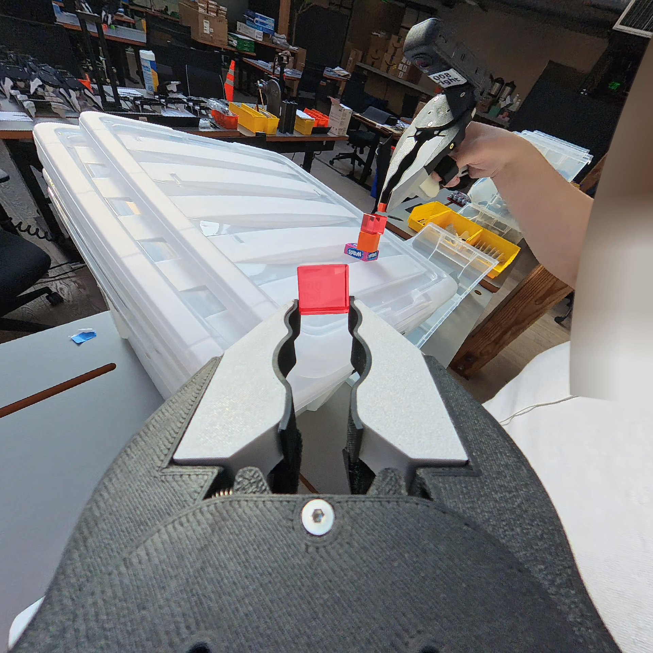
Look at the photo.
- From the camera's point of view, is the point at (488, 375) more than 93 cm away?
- yes
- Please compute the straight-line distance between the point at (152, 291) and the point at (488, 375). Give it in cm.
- approx. 222.1 cm
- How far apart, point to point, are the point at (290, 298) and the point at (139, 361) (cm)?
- approx. 50.9 cm
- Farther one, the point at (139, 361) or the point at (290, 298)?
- the point at (139, 361)
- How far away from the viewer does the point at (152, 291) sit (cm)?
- approx. 24.9 cm
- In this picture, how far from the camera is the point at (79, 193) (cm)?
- approx. 31.2 cm
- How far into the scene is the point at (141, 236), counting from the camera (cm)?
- approx. 29.9 cm
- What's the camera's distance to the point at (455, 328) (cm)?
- approx. 105.9 cm
